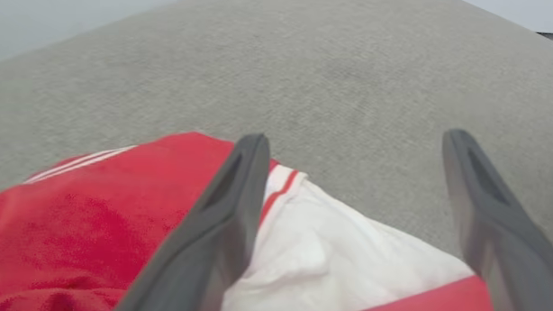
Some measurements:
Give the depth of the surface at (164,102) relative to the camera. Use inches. approx. 13.1 inches
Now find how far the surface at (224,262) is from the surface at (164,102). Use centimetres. approx. 26.3 centimetres
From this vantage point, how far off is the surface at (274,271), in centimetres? approx. 23.4 centimetres
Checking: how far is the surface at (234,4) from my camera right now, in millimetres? approx. 461 millimetres
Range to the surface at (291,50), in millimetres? approx. 400 millimetres
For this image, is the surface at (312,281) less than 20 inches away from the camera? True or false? true
